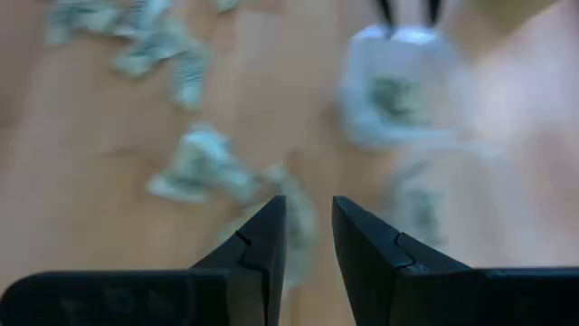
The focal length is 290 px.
Operator: Identify whichever of the spot at pixel <274, 69> and the spot at pixel <87, 174> lies farther from the camera.
Robot: spot at pixel <274, 69>
Operator: The spot at pixel <97, 220> is how far from the camera (inches)? Just the number.
Robot: 7.1
Operator: Can you tell me which is farther away, the spot at pixel <540, 88> or the spot at pixel <292, 48>?
Robot: spot at pixel <540, 88>
Operator: How far away from the viewer does the spot at pixel <508, 91> sit (inches)? Just the number.
Robot: 11.4
Operator: How far does the spot at pixel <44, 43> lie from the point of view of this shot (inches)? Just the number.
Robot: 8.2
